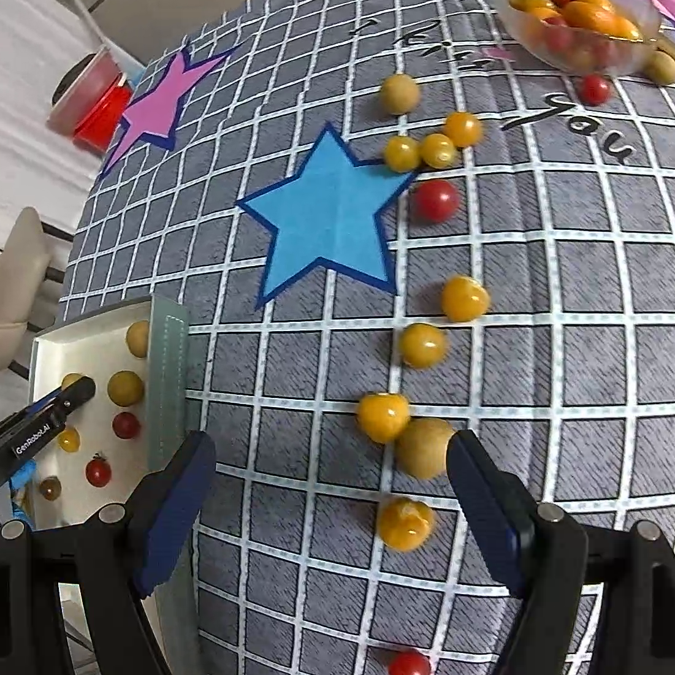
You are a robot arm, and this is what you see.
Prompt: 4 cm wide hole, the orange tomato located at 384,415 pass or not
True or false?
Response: True.

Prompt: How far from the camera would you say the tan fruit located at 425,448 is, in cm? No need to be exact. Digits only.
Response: 15

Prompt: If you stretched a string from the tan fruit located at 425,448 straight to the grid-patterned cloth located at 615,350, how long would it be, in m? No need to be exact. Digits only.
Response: 0.10

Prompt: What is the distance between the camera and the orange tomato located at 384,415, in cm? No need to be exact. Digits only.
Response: 16

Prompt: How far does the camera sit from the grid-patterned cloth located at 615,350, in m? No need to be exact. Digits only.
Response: 0.14

